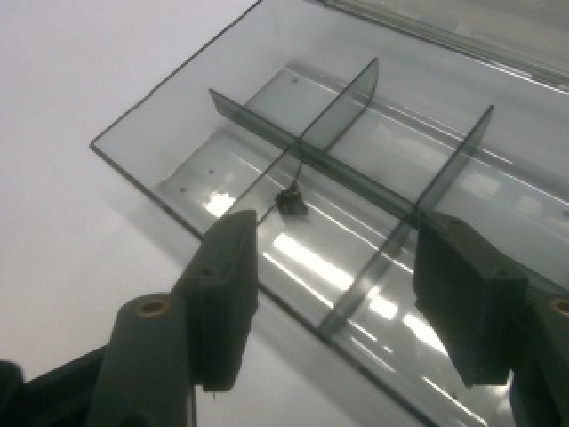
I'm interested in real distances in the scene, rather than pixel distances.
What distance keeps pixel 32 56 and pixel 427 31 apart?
0.28 metres

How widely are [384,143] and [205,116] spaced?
0.09 meters

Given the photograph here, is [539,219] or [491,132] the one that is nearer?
[539,219]

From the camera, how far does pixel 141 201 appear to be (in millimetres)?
204

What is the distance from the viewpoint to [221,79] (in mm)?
197

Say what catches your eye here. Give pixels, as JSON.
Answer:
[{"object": "dividers", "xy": [345, 88]}]

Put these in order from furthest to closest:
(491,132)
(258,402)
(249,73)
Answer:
(249,73) → (491,132) → (258,402)

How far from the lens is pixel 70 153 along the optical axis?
23.2cm

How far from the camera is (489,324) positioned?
68 mm

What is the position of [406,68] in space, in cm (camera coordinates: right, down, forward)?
(6.6, -7.8, 20.5)

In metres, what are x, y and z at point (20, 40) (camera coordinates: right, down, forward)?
(-0.199, -0.131, 0.300)

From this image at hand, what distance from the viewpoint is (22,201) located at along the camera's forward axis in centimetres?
22.1

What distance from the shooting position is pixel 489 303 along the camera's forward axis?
0.07 meters

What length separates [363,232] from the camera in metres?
0.17

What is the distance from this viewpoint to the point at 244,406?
5.81 inches

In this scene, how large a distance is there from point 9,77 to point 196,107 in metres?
0.18

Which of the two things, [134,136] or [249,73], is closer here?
[134,136]

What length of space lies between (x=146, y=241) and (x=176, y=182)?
1.33 inches
